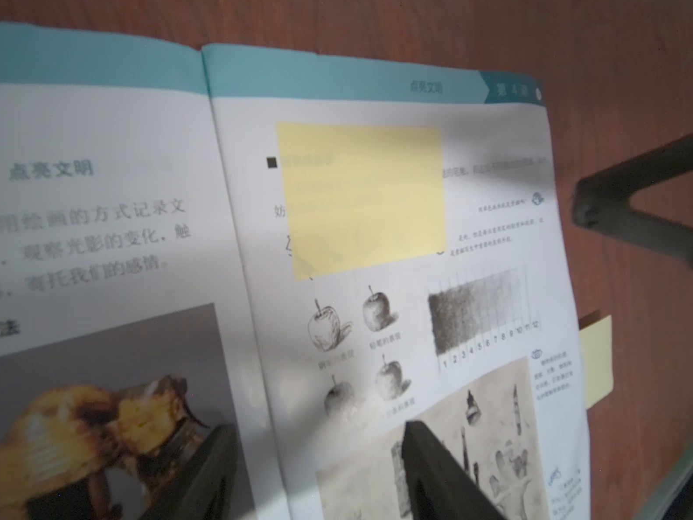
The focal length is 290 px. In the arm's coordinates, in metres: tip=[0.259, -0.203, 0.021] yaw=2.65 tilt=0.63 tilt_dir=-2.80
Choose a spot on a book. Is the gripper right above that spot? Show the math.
Book: at (255, 238)
Spot straight below the gripper: (310, 408)
Offset right in the image ≈ -0.020 m
Offset up in the image ≈ 0.058 m
Image right, in the arm's axes = (cos(yaw), sin(yaw)) = (cos(2.65), sin(2.65)) = (-0.882, 0.472)
Image up, in the arm's axes = (-sin(yaw), cos(yaw)) = (-0.472, -0.882)
Move = offset right × image right + offset up × image up = -0.020 × (-0.882, 0.472) + 0.058 × (-0.472, -0.882) = (-0.010, -0.061) m
New position = tip + move = (0.259, -0.203) + (-0.010, -0.061) = (0.249, -0.264) m
Distance to move = √((-0.010)² + (-0.061)²) = 0.062 m
Lined up (within 0.02 m)? 0.062 ≥ 0.02, so no
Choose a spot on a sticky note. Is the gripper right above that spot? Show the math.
Sticky note: at (362, 176)
Spot straight below the gripper: (310, 408)
Offset right in the image ≈ 0.022 m
Offset up in the image ≈ 0.081 m
Image right, in the arm's axes = (cos(yaw), sin(yaw)) = (cos(2.65), sin(2.65)) = (-0.882, 0.472)
Image up, in the arm's axes = (-sin(yaw), cos(yaw)) = (-0.472, -0.882)
Move = offset right × image right + offset up × image up = 0.022 × (-0.882, 0.472) + 0.081 × (-0.472, -0.882) = (-0.058, -0.061) m
New position = tip + move = (0.259, -0.203) + (-0.058, -0.061) = (0.201, -0.264) m
Distance to move = √((-0.058)² + (-0.061)²) = 0.084 m
Lined up (within 0.02 m)? 0.084 ≥ 0.02, so no
